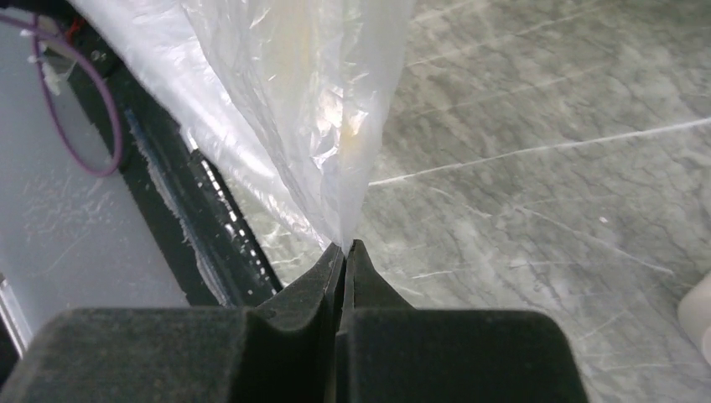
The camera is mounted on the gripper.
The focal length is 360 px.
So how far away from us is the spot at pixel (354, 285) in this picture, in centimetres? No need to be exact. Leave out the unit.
9
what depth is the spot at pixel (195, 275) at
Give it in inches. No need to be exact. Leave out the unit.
15
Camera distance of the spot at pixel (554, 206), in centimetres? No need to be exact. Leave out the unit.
23
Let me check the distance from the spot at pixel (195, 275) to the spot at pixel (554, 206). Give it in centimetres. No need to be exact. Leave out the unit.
34
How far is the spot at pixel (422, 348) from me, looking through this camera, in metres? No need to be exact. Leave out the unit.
0.03
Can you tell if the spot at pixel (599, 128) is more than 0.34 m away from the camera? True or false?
false
